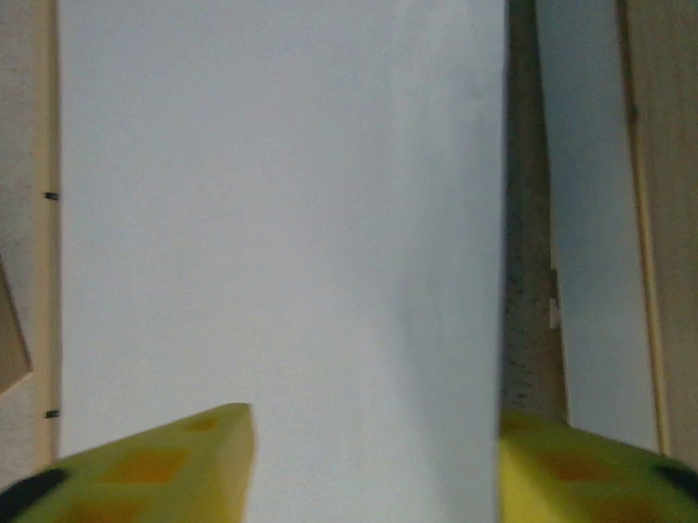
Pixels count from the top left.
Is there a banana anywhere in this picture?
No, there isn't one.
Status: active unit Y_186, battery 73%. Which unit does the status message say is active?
The active unit is Y_186.
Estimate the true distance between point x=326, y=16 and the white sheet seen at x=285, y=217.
Somewhere around 0.104 m.
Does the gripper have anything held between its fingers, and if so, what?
The yellow fingers are spread apart, and no separate small object can be seen gripped between them.
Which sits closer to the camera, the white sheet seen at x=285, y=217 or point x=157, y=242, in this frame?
The white sheet seen at x=285, y=217 is nearer the lens.
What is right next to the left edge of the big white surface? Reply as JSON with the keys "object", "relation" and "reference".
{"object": "thin light wooden strip with dark marks", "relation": "next to", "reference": "big white surface"}
